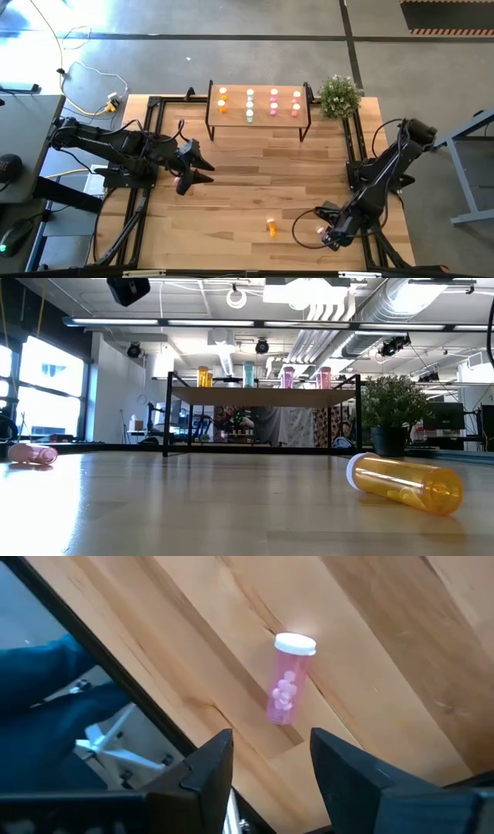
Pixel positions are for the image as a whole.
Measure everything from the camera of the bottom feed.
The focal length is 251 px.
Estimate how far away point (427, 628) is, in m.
0.159
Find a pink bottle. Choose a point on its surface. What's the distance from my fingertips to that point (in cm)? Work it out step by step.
Where the fingertips would meet: at (276, 737), depth ≈ 10.9 cm
Pink bottle: at (287, 688), depth ≈ 19.2 cm
Ahead = object depth − fingertip depth = 19.2 − 10.9 = 8.3 cm
Right of the fingertips ≈ 1.6 cm
Down from the fingertips ≈ -2.4 cm
Distance = √(ahead² + right² + down²) = √(8.3² + 1.6² + (-2.4)²) = 8.8 cm
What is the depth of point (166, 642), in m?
0.212
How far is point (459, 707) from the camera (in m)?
0.174
